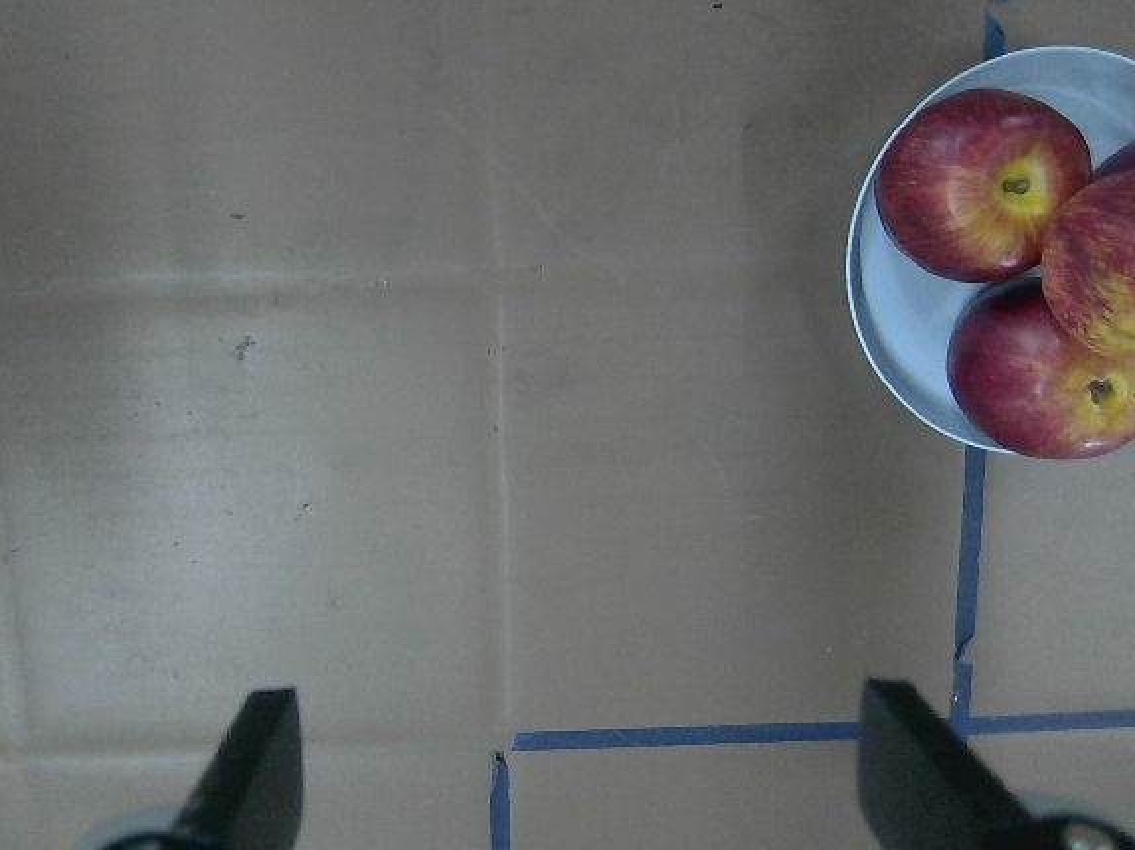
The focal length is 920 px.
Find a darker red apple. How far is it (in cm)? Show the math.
Position in the image: (1088, 246)
Edges: (1088, 184), (1088, 344)
Span in pixels = 344 - 184 = 160 px
Actual span ≈ 6.0 cm
Distance = focal length · actual span / span in pixels = 920 · 6.0 / 160 = 34.5 cm
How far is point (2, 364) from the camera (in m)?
0.437
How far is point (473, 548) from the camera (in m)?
0.455
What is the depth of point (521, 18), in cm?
41.4
